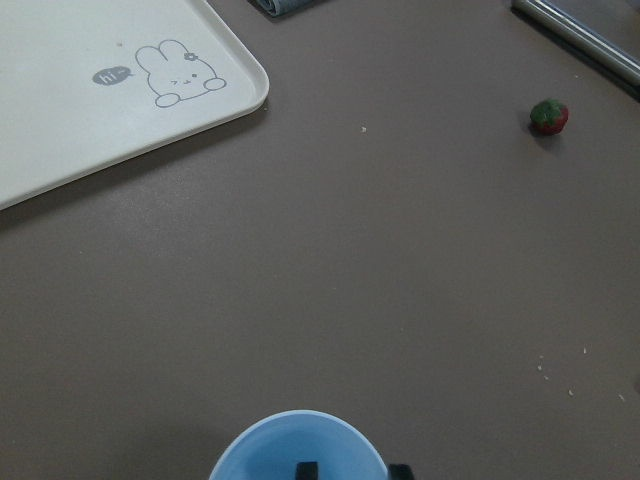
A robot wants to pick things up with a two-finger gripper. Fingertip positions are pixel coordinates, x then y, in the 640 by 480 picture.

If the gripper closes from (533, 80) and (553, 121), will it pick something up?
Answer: No

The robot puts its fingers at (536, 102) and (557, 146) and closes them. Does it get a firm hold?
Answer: Yes

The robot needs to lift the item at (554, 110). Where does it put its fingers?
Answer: [[521, 105], [566, 142]]

